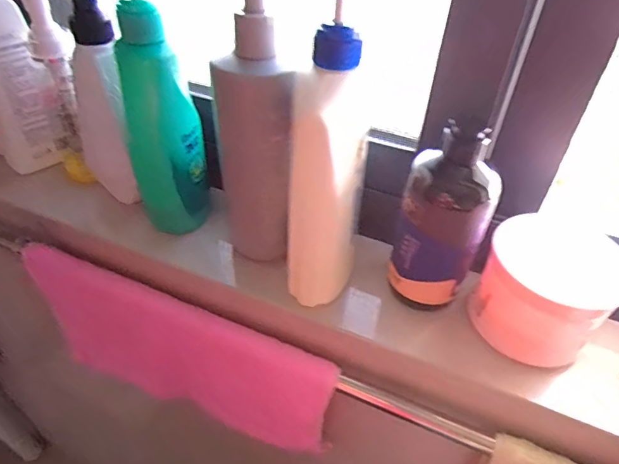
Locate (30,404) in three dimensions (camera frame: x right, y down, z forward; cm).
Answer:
(-83.2, 51.6, 133.1)

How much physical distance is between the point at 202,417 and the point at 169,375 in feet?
3.30

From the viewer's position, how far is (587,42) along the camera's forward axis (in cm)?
33.9

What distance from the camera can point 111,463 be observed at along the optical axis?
4.439ft

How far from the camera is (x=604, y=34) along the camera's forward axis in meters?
0.34

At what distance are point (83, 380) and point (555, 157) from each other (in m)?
1.43

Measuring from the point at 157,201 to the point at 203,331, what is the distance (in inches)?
5.59

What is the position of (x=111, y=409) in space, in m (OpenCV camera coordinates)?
(-0.619, 0.558, 1.380)

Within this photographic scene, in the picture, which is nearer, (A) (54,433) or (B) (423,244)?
(B) (423,244)

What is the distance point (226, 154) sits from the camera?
36.4 centimetres

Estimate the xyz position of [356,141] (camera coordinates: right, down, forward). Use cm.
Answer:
(3.4, -6.5, 31.1)

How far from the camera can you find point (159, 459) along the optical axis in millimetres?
1380

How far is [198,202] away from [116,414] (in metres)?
1.20

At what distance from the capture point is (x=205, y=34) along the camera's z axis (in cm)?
52.0

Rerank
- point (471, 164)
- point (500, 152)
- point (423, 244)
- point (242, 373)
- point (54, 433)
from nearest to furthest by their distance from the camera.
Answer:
point (471, 164)
point (423, 244)
point (500, 152)
point (242, 373)
point (54, 433)

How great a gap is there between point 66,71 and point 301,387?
393mm

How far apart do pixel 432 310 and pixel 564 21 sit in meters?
0.26

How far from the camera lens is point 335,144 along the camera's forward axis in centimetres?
29.6

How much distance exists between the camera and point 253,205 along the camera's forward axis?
0.40 meters

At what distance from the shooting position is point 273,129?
1.119 ft

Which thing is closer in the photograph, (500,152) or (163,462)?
(500,152)

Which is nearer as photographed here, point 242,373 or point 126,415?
point 242,373

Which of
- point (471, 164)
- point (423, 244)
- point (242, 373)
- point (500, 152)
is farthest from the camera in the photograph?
point (242, 373)
